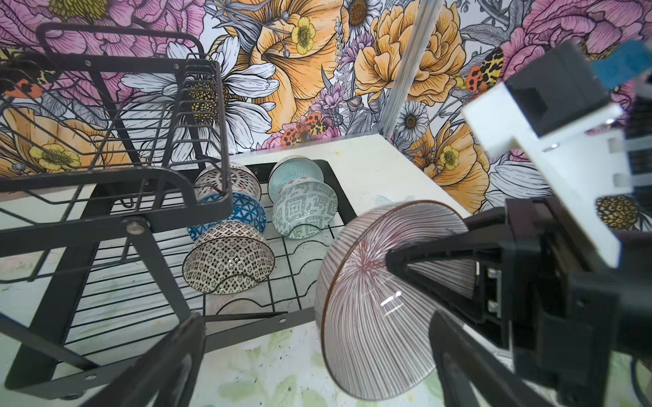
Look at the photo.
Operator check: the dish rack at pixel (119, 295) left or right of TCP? left
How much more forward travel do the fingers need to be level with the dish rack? approx. 171 millimeters
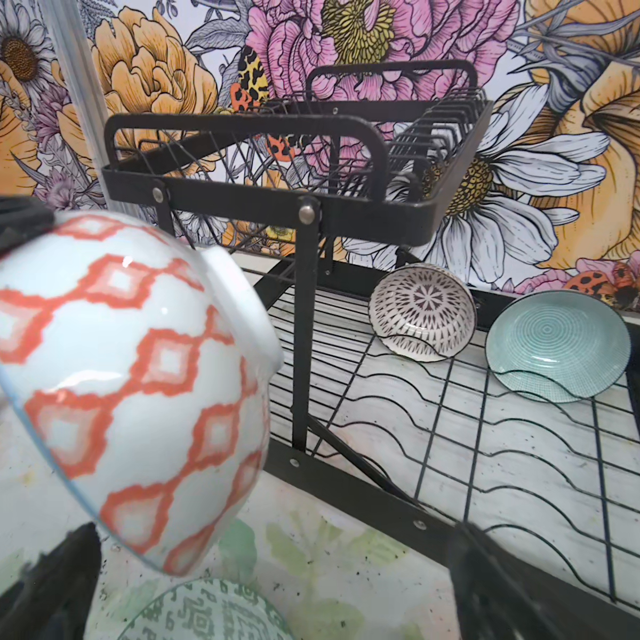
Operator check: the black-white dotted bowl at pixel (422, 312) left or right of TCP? right
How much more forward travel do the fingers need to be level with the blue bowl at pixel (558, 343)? approx. 255 millimeters
